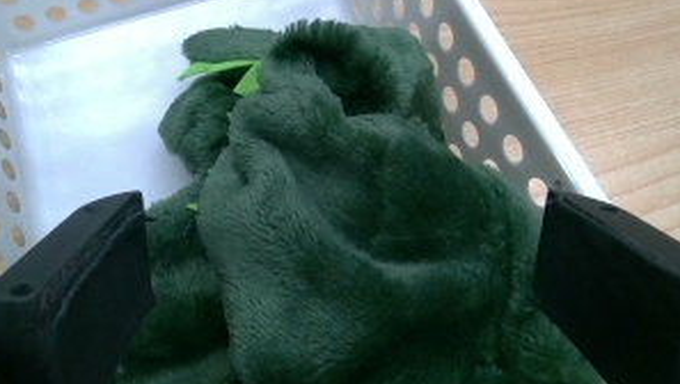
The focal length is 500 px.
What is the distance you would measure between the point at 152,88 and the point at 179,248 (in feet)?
0.316

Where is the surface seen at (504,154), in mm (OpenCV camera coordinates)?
(48, -11, 150)

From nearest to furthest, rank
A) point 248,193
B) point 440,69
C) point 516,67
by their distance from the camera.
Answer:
1. point 248,193
2. point 516,67
3. point 440,69

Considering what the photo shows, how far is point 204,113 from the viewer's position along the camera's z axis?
172 millimetres

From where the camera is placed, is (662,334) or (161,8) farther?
(161,8)

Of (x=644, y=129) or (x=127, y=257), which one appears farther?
(x=644, y=129)

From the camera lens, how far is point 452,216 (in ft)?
0.404

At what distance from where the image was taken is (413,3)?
17.2 cm

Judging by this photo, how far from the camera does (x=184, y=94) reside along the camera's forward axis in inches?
7.16

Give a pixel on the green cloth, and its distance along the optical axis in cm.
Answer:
(344, 259), 10.7 cm

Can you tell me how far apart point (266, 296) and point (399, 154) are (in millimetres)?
45

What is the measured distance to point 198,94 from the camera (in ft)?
0.578

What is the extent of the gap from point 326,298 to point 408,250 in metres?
0.028

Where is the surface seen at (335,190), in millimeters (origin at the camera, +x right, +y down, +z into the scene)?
(-1, 0, 122)

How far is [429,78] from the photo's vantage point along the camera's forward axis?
0.502 feet

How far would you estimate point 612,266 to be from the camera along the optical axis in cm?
8.1

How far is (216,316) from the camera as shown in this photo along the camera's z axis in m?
0.132

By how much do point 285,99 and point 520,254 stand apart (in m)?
0.070
